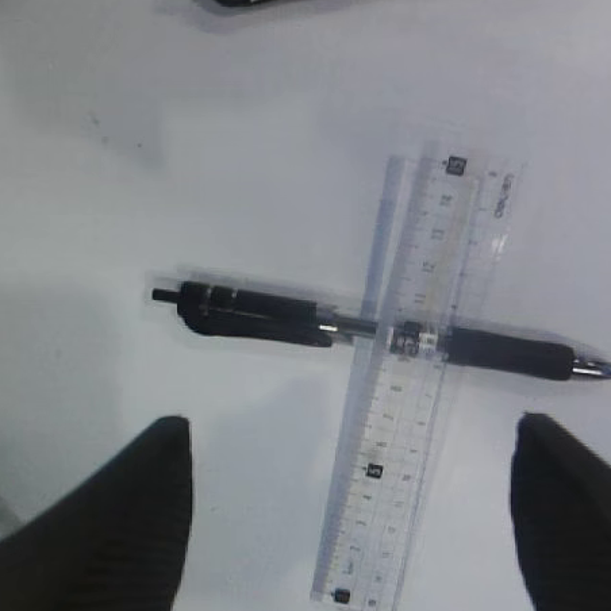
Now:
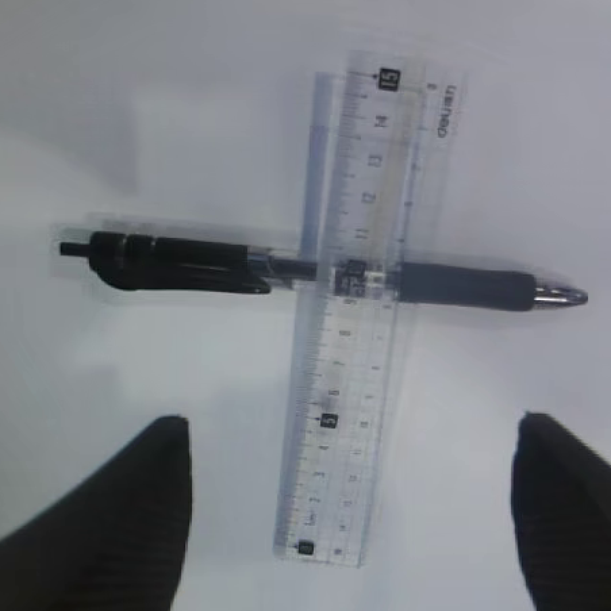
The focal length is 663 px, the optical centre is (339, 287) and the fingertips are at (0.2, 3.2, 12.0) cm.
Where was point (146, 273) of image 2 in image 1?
[225, 321]
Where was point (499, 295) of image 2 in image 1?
[539, 363]
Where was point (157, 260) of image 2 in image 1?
[236, 310]
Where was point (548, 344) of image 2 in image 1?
[582, 414]
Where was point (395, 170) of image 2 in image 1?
[454, 244]
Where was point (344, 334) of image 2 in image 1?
[395, 389]
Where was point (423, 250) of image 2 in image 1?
[473, 318]
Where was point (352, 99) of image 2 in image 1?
[422, 180]
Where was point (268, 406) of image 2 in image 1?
[318, 453]
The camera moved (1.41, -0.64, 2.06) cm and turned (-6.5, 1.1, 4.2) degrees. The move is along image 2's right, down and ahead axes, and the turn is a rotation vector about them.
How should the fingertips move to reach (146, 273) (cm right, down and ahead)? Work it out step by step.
Same point in image 1: (225, 321)
Lens distortion: small
With the camera's turn undone = (225, 321) rotated by (6.5, -1.1, -4.2) degrees = (212, 255)
Disparity in x = 212 - 146 = 66 px
Pixels from centre = 212 - 339 = -127 px
Depth = (focal length × move right - pixels from centre × move ahead) / disparity = (663 × 1.41 - (-127) × 2.06) / 66 = (934.83 - (-261.62)) / 66 = 1196.45 / 66 = 18.1 cm
Right of the camera = (x - centre x) × depth / focal length = (146 - 339) × 18.1 / 663 = -5.3 cm
Down from the camera = (y - centre y) × depth / focal length = (273 - 287) × 18.1 / 663 = -0.4 cm
From the fingertips = (right, down, depth) - fingertips = (-5.3, -0.4, 18.1) - (0.2, 3.2, 12.0) = (-5.5, -3.6, 6.1) cm
Between the fingers? no
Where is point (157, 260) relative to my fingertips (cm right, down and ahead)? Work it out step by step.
Same point in image 1: (236, 310)
Lens distortion: small
With the camera's turn undone = (236, 310) rotated by (6.5, -1.1, -4.2) degrees = (222, 243)
Disparity in x = 222 - 157 = 65 px
Pixels from centre = 222 - 339 = -117 px
Depth = (focal length × move right - pixels from centre × move ahead) / disparity = (663 × 1.41 - (-117) × 2.06) / 65 = (934.83 - (-241.02)) / 65 = 1175.85 / 65 = 18.1 cm
Right of the camera = (x - centre x) × depth / focal length = (157 - 339) × 18.1 / 663 = -5.0 cm
Down from the camera = (y - centre y) × depth / focal length = (260 - 287) × 18.1 / 663 = -0.7 cm
From the fingertips = (right, down, depth) - fingertips = (-5.0, -0.7, 18.1) - (0.2, 3.2, 12.0) = (-5.2, -3.9, 6.1) cm
Between the fingers? no
